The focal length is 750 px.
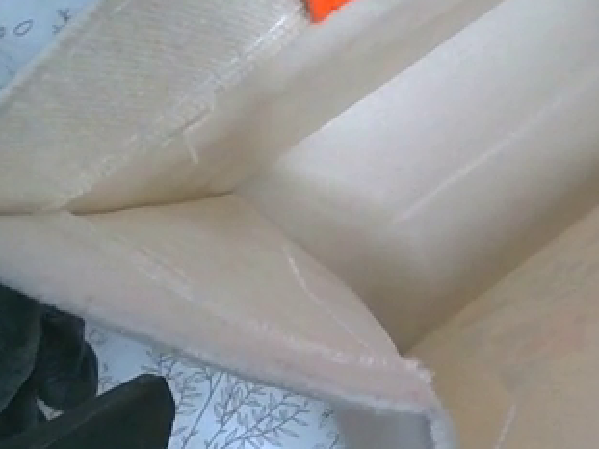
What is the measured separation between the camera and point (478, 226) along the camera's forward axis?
0.34 metres

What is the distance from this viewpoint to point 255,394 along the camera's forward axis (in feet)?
1.16

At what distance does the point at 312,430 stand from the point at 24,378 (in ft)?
0.44

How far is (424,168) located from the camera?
0.34 meters

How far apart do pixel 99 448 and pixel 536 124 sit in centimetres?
27.5

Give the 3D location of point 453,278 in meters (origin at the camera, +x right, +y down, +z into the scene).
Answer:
(0.072, 0.025, 0.344)

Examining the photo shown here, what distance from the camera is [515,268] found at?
0.33m

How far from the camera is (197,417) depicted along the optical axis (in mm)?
355

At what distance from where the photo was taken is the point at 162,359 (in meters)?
0.35

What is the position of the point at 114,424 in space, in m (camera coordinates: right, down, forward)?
(-0.030, 0.033, 0.126)

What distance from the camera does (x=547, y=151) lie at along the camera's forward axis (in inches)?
13.46

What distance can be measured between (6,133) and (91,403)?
0.149 ft

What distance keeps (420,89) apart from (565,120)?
6.9 cm

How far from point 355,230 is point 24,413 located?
0.16 metres

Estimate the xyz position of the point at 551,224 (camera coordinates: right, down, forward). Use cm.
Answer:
(11.9, 0.0, 34.3)

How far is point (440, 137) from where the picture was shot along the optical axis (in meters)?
0.34

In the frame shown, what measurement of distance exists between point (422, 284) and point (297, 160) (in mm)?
80

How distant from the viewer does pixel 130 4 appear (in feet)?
0.35
